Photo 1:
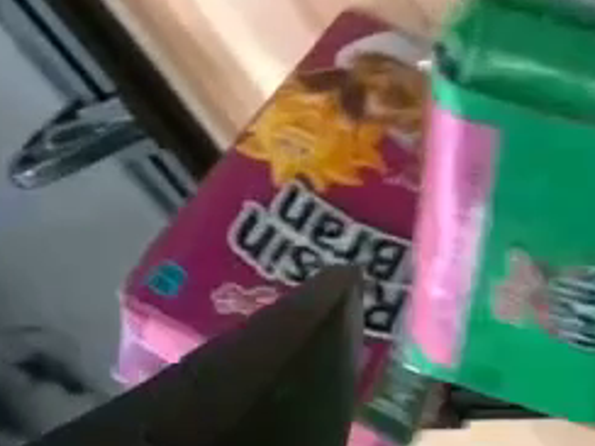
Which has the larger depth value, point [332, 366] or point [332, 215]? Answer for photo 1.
Point [332, 215].

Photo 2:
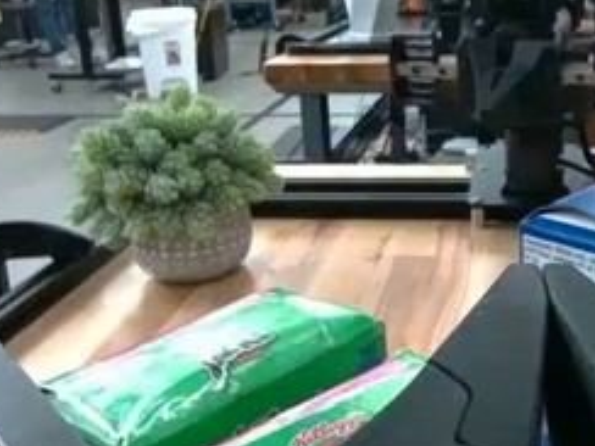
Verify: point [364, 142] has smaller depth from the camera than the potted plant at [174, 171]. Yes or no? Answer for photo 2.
No.

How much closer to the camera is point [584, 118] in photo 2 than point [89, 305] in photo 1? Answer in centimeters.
186.2 cm.

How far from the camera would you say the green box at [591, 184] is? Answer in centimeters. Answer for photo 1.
9.9 cm.

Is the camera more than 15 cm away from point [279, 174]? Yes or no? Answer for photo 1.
Yes.

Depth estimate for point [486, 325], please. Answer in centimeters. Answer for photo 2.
8.2 cm.

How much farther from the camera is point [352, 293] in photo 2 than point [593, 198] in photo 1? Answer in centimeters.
51.6 cm.

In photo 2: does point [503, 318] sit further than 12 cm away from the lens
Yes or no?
No.

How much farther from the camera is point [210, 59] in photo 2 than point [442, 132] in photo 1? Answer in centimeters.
563.2 cm.

